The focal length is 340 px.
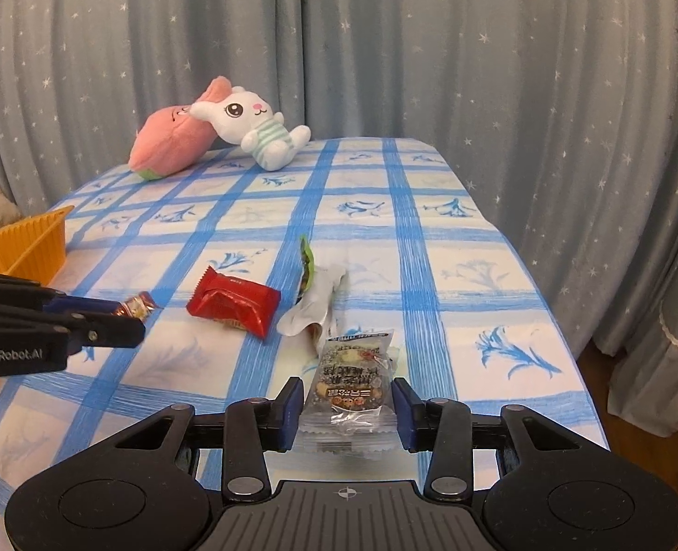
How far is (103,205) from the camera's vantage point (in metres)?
0.505

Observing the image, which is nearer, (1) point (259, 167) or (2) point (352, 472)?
(2) point (352, 472)

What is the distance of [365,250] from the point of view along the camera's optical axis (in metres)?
0.331

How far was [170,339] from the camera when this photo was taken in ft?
0.802

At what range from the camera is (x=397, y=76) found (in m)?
0.693

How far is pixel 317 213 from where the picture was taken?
0.400 m

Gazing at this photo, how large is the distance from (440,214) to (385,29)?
1.759ft

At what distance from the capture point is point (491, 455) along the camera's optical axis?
5.57 inches

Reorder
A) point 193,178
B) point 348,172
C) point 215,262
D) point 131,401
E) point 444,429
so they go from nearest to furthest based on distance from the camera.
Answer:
point 444,429 < point 131,401 < point 215,262 < point 348,172 < point 193,178

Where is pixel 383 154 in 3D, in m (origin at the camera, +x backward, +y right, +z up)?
(-0.601, 0.078, 0.220)

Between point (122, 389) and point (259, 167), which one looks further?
point (259, 167)

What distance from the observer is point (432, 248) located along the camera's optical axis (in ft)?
1.092

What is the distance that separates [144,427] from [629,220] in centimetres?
110.2

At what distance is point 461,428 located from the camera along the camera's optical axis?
0.245 feet

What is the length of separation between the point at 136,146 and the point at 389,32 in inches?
22.47

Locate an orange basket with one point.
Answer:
[27, 247]

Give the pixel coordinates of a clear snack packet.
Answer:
(350, 390)

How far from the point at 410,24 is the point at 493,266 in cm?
62.9

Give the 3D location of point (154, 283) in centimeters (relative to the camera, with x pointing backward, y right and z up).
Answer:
(-30.8, -18.1, -0.5)
